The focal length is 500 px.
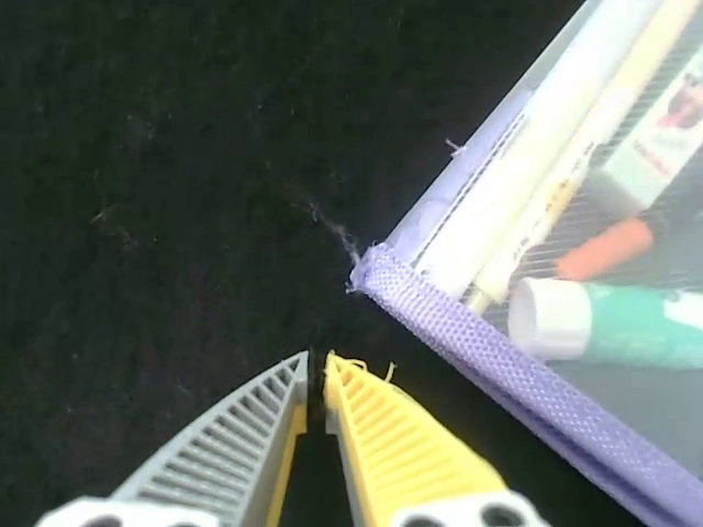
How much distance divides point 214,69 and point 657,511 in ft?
0.546

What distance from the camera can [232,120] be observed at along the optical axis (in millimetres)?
143

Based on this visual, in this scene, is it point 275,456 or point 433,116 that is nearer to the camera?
point 275,456

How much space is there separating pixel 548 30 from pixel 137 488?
0.514ft

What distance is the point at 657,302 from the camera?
13.9 cm

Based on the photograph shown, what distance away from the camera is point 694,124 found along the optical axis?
145 millimetres

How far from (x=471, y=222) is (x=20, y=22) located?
0.462 ft

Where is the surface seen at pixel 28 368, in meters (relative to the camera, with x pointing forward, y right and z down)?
(0.134, -0.083, 0.029)

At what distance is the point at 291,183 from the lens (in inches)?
5.58

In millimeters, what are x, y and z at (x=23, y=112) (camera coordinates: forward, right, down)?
(140, -89, -41)

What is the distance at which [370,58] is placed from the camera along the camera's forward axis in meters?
0.146

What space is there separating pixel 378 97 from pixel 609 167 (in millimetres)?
69

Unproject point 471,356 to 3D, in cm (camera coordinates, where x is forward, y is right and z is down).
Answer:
(12.4, 3.3, 2.4)

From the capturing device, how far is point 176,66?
0.471 feet

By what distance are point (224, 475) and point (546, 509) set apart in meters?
0.096

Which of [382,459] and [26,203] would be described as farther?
[26,203]

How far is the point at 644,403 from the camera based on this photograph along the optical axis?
13.8 cm

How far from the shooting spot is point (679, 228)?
14.3cm

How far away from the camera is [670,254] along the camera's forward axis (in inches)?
5.60

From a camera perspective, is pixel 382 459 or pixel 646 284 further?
pixel 646 284

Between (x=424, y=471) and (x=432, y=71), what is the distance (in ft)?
0.360
